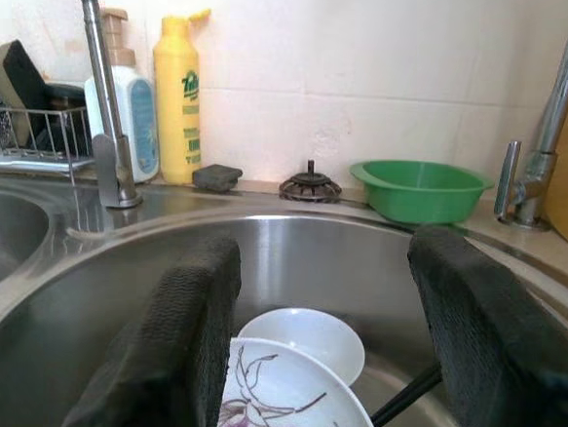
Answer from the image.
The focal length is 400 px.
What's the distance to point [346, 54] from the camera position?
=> Approx. 0.478m
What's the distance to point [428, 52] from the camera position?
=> Approx. 0.468m
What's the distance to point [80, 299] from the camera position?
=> Approx. 0.319m
